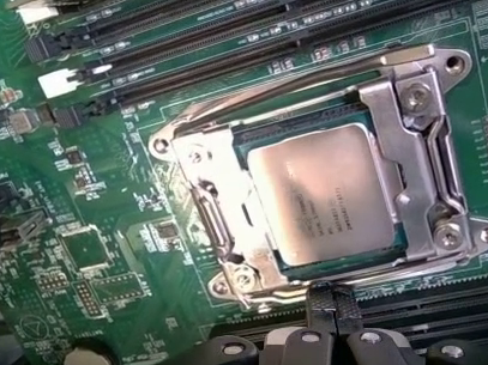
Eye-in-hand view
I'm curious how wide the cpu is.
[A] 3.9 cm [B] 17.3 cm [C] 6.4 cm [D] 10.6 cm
[A]
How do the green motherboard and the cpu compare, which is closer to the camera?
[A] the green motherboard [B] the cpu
[B]
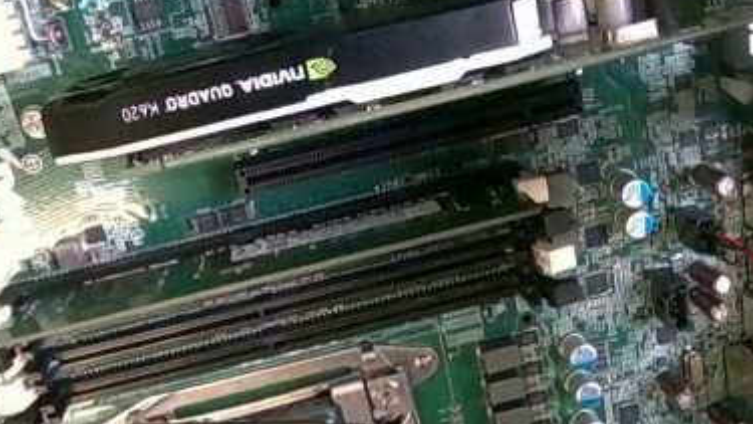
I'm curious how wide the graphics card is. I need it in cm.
1.3 cm
